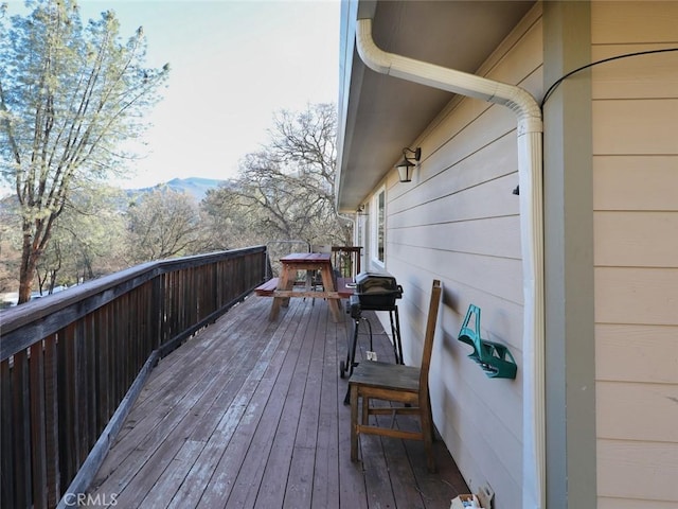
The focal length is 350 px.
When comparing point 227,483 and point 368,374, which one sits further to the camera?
point 368,374

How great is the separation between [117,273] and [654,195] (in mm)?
2684

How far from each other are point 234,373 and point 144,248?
52.7ft

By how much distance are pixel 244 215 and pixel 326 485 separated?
1464 cm

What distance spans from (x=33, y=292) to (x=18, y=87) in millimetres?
6772

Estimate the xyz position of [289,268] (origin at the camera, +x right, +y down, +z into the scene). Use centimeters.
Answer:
(-70, 20, 492)

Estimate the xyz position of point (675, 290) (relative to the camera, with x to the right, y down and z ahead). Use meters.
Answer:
(0.98, 0.10, 1.01)

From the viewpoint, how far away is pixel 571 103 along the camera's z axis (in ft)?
3.39

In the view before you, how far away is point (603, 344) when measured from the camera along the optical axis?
1030 mm

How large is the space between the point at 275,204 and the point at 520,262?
565 inches

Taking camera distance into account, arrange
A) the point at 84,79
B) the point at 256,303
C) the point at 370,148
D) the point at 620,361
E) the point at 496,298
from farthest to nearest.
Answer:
1. the point at 84,79
2. the point at 256,303
3. the point at 370,148
4. the point at 496,298
5. the point at 620,361

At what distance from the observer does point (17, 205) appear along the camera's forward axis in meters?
11.1

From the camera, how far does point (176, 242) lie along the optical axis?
56.4 ft

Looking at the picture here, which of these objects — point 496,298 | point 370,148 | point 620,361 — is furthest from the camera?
point 370,148

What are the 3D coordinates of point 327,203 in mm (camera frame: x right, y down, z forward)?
(-460, -2126, 14344)

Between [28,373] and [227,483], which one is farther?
[227,483]

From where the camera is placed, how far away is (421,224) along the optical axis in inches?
111

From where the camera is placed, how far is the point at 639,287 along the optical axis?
1.03 m

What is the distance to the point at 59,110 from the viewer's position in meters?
11.3

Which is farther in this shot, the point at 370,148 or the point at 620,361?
the point at 370,148

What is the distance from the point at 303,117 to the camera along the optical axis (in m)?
14.1

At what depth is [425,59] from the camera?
1.53 meters

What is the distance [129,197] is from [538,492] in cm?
1561
